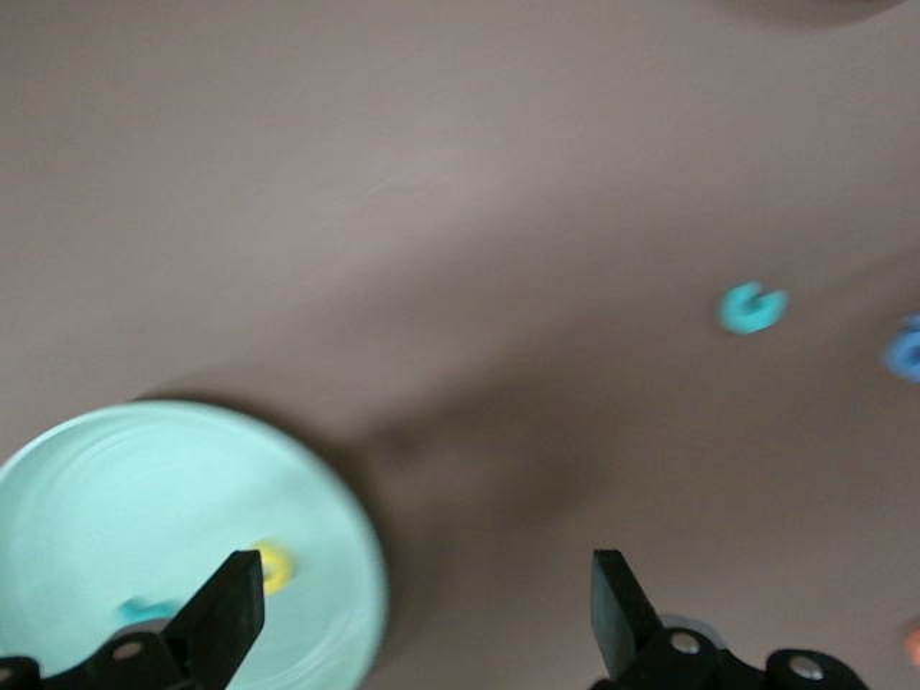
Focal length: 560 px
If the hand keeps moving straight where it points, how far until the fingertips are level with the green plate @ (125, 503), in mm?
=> about 112 millimetres
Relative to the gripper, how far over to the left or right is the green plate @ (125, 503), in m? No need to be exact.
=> 0.16 metres left
